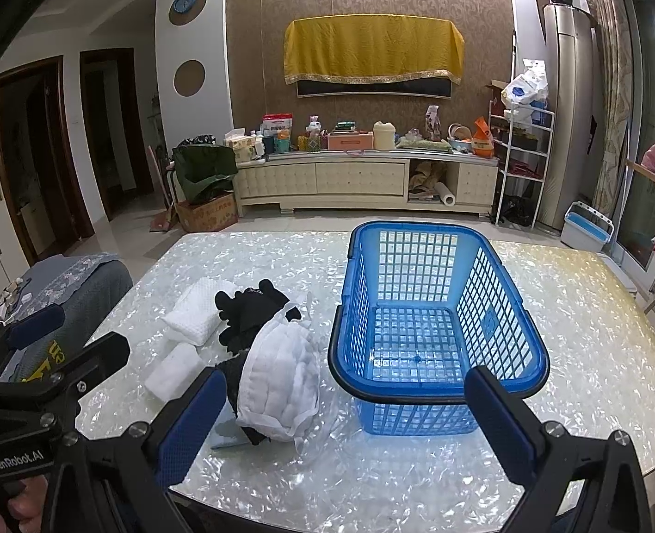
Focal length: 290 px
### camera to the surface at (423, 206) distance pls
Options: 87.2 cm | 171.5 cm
171.5 cm

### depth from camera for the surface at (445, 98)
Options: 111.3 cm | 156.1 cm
156.1 cm

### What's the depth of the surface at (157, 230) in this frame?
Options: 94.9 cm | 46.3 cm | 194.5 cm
194.5 cm

